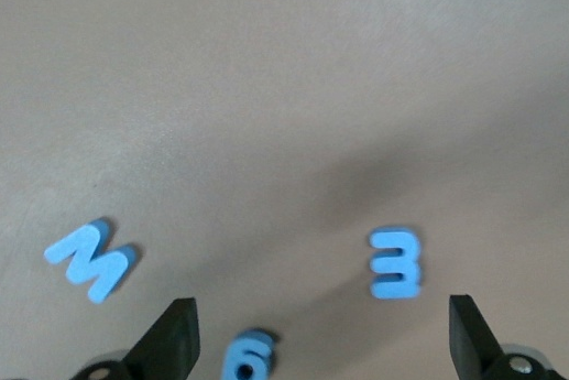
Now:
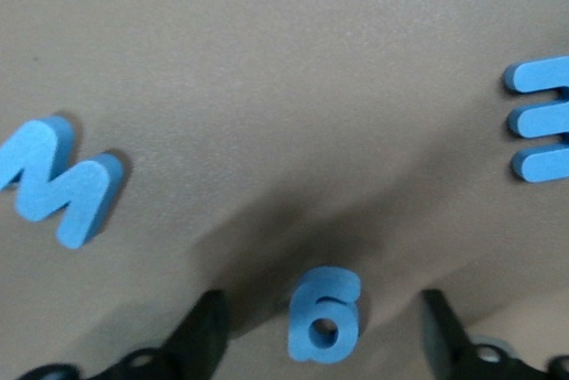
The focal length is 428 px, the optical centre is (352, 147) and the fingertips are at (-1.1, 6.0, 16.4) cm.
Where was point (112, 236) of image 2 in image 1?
[121, 296]
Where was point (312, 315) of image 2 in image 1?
[239, 361]
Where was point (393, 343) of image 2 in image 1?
out of view
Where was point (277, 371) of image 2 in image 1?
out of view
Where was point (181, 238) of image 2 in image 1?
[163, 302]
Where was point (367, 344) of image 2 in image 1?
out of view
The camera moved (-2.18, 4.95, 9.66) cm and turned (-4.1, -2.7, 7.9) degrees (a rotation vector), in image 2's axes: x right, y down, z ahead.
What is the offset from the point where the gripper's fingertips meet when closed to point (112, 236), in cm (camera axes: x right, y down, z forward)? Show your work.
Match in image 1: (121, 296)
Lens distortion: small
Corrected for the turn = (121, 296) rotated by (4.1, 2.7, -7.9) degrees = (171, 287)
Disparity in x = 171 − 112 = 59 px
Pixels from centre = 171 − 352 = -181 px
Depth = (focal length × move right − pixels from centre × move ahead) ÷ disparity = (428 × (-2.18) − (-181) × 9.66) ÷ 59 = (-933.04 − (-1748.46)) ÷ 59 = 815.42 ÷ 59 = 13.8 cm
Right of the camera = (x − centre x) × depth ÷ focal length = (112 − 352) × 13.8 ÷ 428 = -7.7 cm
Down from the camera = (y − centre y) × depth ÷ focal length = (236 − 147) × 13.8 ÷ 428 = 2.9 cm
From the fingertips = (right, down, depth) − fingertips = (-7.7, 2.9, 13.8) − (-1.1, 6.0, 16.4) = (-6.6, -3.1, -2.6) cm
Between the fingers? no
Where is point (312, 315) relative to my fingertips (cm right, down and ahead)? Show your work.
Match in image 1: (239, 361)
Lens distortion: small, but the point shifts too little to triangulate reliably
Depth ≈ 14.0 cm
Right of the camera = (x − centre x) × depth ÷ focal length = (312 − 352) × 14.0 ÷ 428 = -1.3 cm
Down from the camera = (y − centre y) × depth ÷ focal length = (315 − 147) × 14.0 ÷ 428 = 5.5 cm
From the fingertips = (right, down, depth) − fingertips = (-1.3, 5.5, 14.0) − (-1.1, 6.0, 16.4) = (-0.2, -0.5, -2.4) cm
Between the fingers? yes
